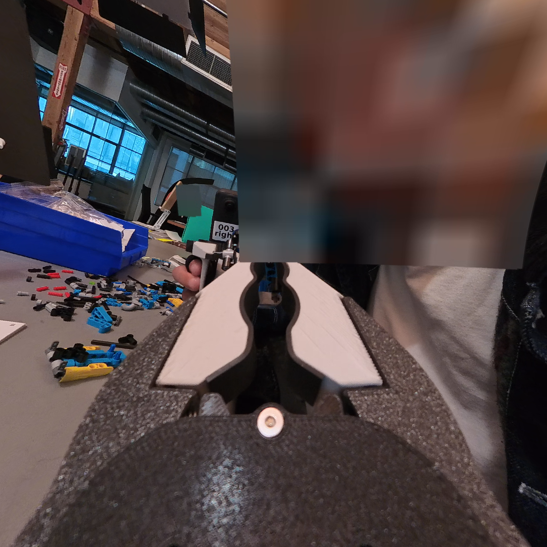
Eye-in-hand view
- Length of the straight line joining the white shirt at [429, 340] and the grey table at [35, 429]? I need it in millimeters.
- Around 378 millimeters, point to point.
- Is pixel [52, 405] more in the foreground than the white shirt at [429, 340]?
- yes
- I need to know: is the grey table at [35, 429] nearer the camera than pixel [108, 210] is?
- yes
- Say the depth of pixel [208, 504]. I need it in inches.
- Its depth is about 1.6 inches.
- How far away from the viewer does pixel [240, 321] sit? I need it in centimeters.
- Roughly 8.3 centimeters.
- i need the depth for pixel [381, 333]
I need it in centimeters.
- It's about 7.9 centimeters away.
